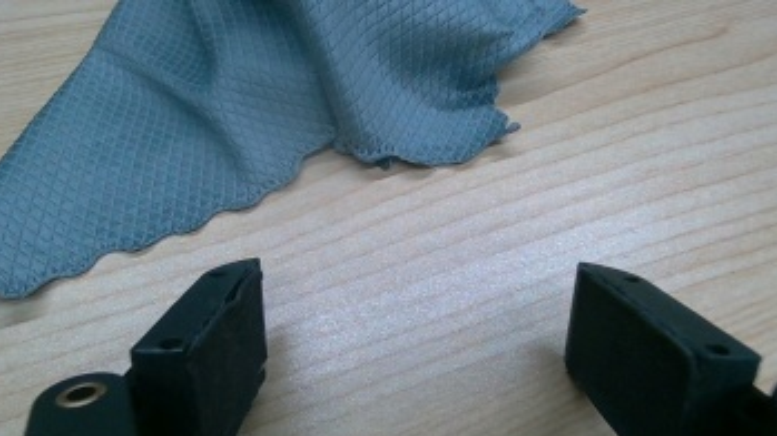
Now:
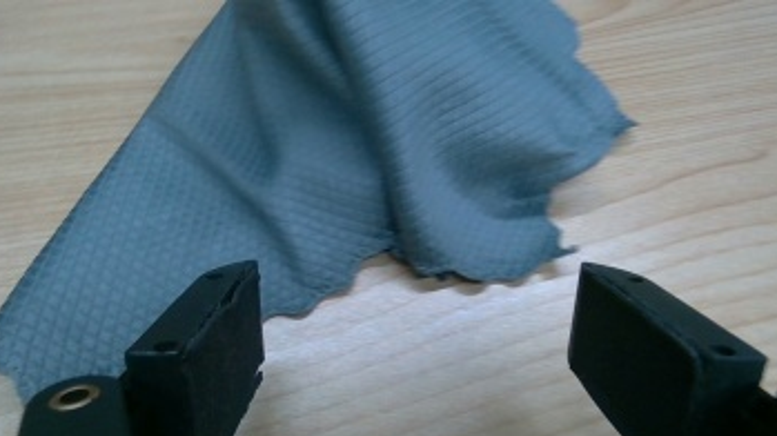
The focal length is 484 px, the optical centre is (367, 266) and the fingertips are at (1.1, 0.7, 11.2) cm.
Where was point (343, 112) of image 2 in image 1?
[275, 13]
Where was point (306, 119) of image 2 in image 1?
[240, 23]
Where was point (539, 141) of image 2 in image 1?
[472, 20]
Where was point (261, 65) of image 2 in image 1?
out of view
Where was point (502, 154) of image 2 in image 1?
[436, 37]
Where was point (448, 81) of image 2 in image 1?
out of view
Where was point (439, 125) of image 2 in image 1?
[366, 11]
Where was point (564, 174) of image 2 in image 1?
[504, 56]
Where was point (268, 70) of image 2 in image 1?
out of view
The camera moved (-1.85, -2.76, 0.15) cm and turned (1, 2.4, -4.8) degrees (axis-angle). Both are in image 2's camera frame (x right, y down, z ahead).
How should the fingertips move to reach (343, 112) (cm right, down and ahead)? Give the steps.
Match in image 1: (275, 13)
Lens distortion: small
With the camera's turn undone = (275, 13) rotated by (-1, -2.4, 4.8) degrees = (276, 14)
Shift in y = 14 - 112 = -98 px
Pixels from centre = 14 - 266 = -252 px
Depth = (focal length · move down - pixels from centre · move ahead) / shift = (484 · (-2.76) - (-252) · 0.15) / (-98) = (-1335.84 - (-37.8)) / (-98) = -1298.04 / (-98) = 13.2 cm
Right of the camera = (x - centre x) · depth / focal length = (343 - 367) · 13.2 / 484 = -0.7 cm
Down from the camera = (y - centre y) · depth / focal length = (112 - 266) · 13.2 / 484 = -4.2 cm
Offset = (right, down, depth) - fingertips = (-0.7, -4.2, 13.2) - (1.1, 0.7, 11.2) = (-1.8, -4.9, 2.0) cm
Between the fingers? no
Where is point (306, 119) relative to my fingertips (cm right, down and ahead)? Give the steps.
Match in image 1: (240, 23)
Lens distortion: small
With the camera's turn undone = (240, 23) rotated by (-1, -2.4, 4.8) degrees = (240, 20)
Shift in y = 20 - 119 = -99 px
Pixels from centre = 20 - 266 = -246 px
Depth = (focal length · move down - pixels from centre · move ahead) / shift = (484 · (-2.76) - (-246) · 0.15) / (-99) = (-1335.84 - (-36.9)) / (-99) = -1298.94 / (-99) = 13.1 cm
Right of the camera = (x - centre x) · depth / focal length = (306 - 367) · 13.1 / 484 = -1.7 cm
Down from the camera = (y - centre y) · depth / focal length = (119 - 266) · 13.1 / 484 = -4.0 cm
Offset = (right, down, depth) - fingertips = (-1.7, -4.0, 13.1) - (1.1, 0.7, 11.2) = (-2.8, -4.7, 1.9) cm
Between the fingers? no
